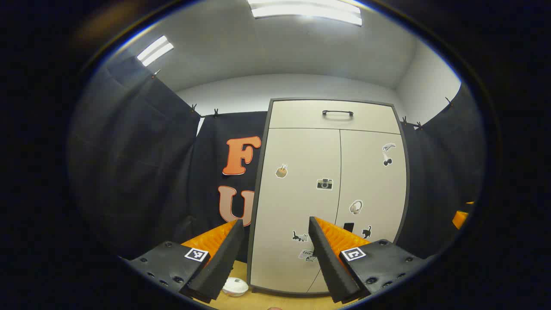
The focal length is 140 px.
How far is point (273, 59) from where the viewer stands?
60.58 inches

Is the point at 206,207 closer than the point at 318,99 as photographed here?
No

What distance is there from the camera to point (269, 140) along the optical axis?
48.4 cm

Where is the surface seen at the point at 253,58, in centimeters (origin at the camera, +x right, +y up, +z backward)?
(-32.1, 165.8, -154.1)

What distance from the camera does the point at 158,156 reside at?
627mm

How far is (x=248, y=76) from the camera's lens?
6.394 ft

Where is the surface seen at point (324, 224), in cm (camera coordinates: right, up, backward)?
(5.1, -7.9, -12.0)

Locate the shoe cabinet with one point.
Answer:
(329, 172)

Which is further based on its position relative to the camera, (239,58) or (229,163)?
(239,58)

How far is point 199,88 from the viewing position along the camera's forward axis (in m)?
2.094

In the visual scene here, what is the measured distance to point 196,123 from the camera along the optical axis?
104.2 cm

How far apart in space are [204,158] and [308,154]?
2.828 ft

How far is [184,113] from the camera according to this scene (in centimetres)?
87.0

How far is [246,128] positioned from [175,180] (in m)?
0.702

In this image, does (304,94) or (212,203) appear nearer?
(212,203)

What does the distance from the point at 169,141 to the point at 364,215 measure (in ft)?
3.660

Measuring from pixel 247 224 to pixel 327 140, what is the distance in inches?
30.55

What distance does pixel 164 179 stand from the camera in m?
0.663
